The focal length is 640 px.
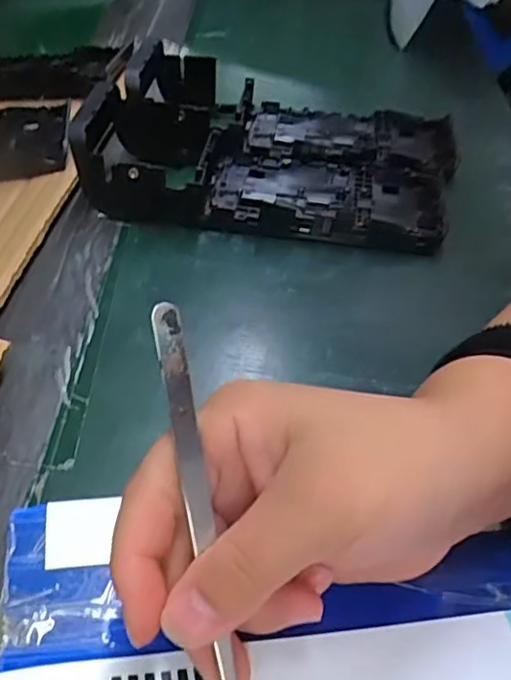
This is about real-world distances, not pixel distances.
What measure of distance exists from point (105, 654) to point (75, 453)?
0.095m

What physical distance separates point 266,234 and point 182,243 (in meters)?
0.048

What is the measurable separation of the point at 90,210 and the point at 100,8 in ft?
1.799

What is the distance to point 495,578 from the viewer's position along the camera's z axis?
22.6cm

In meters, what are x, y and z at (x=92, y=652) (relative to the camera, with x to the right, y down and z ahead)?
(-0.051, 0.099, 0.186)

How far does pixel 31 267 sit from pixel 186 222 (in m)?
0.097

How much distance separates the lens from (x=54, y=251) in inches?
14.52

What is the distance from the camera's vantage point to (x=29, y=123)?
46.8 cm

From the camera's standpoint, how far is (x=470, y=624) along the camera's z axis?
0.208 m

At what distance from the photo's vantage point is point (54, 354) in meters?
0.304

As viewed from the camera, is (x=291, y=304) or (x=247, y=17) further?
(x=247, y=17)

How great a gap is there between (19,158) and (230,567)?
352 mm

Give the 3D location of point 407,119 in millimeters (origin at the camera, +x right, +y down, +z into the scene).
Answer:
(103, -150, 508)

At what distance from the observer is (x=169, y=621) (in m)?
0.158

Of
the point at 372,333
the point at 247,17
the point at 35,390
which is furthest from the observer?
the point at 247,17

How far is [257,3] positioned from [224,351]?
2.108 ft

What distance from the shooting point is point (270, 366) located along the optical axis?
0.310 metres

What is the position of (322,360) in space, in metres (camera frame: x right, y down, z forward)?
(0.030, 0.011, 0.314)

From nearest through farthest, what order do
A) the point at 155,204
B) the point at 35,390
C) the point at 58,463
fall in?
1. the point at 58,463
2. the point at 35,390
3. the point at 155,204

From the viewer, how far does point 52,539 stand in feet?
0.717

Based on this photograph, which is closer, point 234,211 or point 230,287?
point 230,287

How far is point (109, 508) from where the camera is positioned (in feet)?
0.769

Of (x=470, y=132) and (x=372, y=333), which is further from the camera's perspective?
(x=470, y=132)
